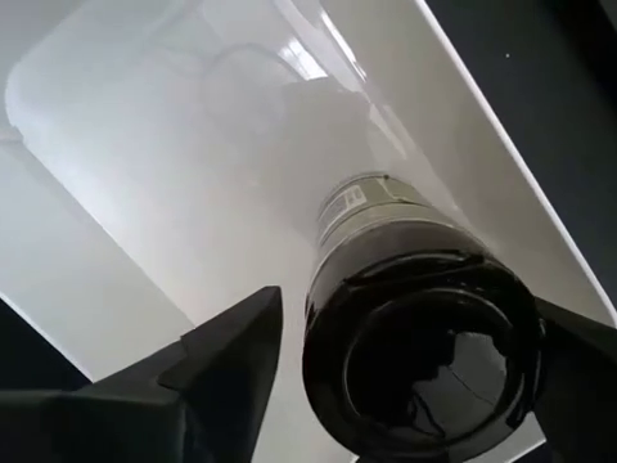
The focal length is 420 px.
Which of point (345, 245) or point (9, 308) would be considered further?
point (9, 308)

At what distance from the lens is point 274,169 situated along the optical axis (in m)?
0.159

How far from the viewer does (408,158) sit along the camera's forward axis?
15.1 centimetres

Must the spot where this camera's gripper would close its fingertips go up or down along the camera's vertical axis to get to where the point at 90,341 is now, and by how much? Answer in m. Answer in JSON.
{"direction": "down", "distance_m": 0.028}

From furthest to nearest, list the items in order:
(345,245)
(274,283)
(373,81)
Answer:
(274,283) → (373,81) → (345,245)

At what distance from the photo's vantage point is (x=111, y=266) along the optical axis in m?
0.177

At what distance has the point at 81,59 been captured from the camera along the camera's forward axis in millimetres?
154

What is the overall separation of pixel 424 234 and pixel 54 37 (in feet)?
0.486

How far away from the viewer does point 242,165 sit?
0.160 meters

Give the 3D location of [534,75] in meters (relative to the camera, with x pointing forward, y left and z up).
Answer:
(0.149, -0.085, 0.059)

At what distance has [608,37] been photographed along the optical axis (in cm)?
14.3

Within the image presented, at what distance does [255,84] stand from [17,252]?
0.397 feet

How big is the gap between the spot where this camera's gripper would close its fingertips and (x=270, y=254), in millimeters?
71

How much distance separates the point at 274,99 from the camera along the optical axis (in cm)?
15.2

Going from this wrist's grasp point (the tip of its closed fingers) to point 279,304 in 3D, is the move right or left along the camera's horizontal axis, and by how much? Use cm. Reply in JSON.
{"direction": "left", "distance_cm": 3.0}

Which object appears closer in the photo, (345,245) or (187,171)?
(345,245)

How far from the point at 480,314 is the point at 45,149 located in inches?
6.56

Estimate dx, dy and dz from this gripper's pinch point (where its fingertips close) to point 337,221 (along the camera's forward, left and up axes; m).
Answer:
(0.015, 0.014, 0.022)

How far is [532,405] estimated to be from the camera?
0.075m

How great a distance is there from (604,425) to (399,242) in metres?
0.047

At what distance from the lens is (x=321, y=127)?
0.500 ft

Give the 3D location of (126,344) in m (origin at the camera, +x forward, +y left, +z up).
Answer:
(0.188, 0.078, -0.048)

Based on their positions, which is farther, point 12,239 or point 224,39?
point 12,239

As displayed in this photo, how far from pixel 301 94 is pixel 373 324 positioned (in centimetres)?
10.2

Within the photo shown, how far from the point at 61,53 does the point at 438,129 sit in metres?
0.136

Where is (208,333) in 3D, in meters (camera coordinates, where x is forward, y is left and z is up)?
(0.079, 0.018, -0.019)

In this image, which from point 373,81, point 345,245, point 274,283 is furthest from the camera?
point 274,283
